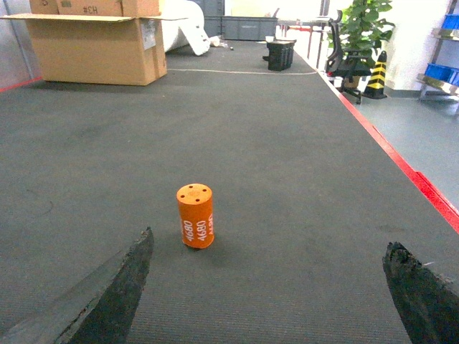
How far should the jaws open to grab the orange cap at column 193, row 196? Something like 4.0cm.
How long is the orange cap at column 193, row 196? That's around 8.6cm.
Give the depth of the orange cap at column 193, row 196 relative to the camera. Roughly 36.3cm.
